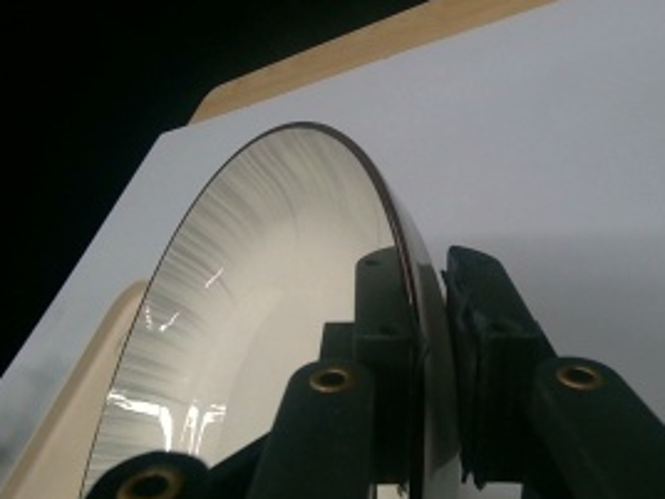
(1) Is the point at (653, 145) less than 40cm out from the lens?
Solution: yes
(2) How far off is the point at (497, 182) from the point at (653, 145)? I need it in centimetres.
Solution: 8.0cm
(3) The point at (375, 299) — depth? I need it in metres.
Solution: 0.083m
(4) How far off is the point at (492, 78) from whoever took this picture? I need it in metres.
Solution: 0.345m
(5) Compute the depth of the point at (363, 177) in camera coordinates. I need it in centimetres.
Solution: 14.2cm
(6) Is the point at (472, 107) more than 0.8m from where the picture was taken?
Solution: no
